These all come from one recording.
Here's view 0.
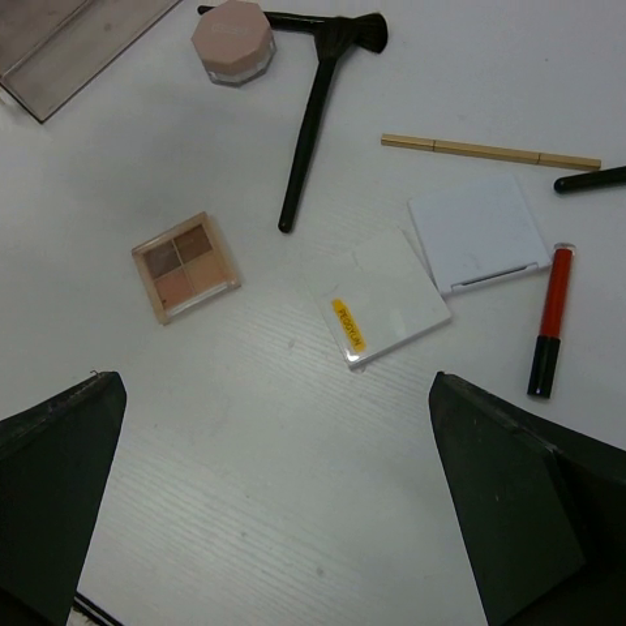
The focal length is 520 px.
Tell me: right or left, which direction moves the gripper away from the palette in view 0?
right
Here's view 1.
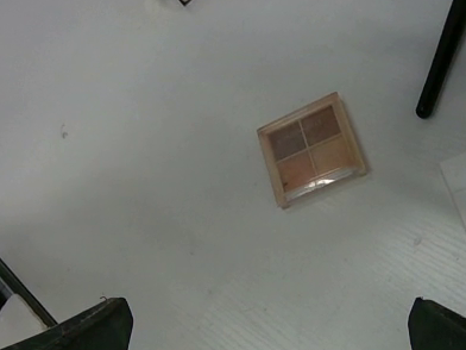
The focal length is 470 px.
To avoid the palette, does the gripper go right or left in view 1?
left
